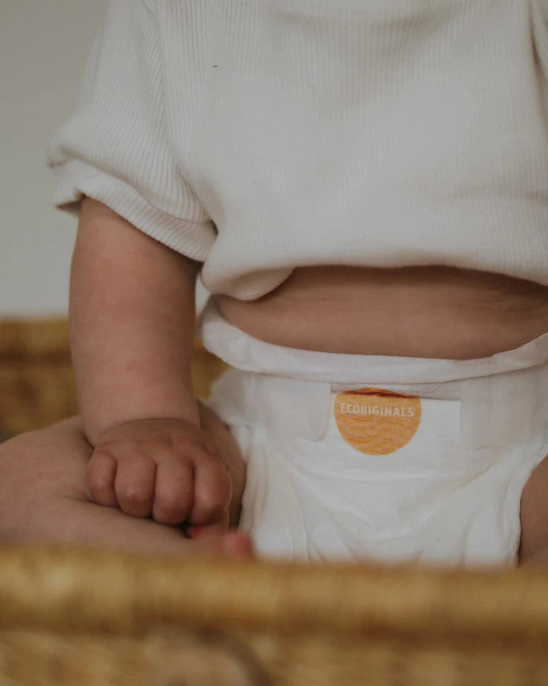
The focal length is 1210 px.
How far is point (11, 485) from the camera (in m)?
0.540
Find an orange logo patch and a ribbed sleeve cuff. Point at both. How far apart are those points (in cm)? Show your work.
Orange logo patch: pixel (377, 419), depth: about 59.3 cm
Ribbed sleeve cuff: pixel (130, 209), depth: about 61.6 cm
Difference across the image: about 16.3 cm
Depth difference = 61.6 - 59.3 = 2.3 cm
Straight-line distance = sqrt(difference across the image^2 + depth difference^2) = sqrt(16.3^2 + 2.3^2) = 16.5 cm
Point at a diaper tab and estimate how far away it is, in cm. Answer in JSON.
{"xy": [291, 405], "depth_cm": 61.1}
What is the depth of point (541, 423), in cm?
59.6
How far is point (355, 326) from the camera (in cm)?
58.4
